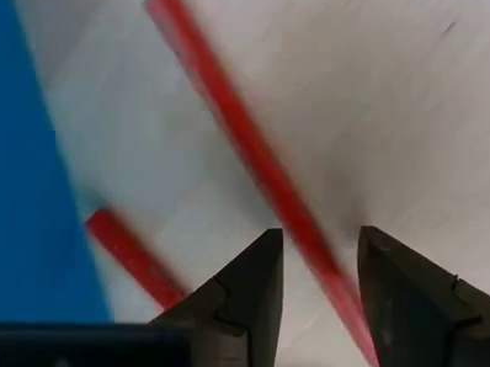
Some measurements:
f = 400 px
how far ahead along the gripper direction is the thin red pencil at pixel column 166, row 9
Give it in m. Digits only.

0.007

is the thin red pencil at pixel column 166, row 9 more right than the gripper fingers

No.

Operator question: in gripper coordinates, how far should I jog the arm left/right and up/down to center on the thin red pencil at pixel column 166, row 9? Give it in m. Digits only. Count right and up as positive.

-0.036, 0.061

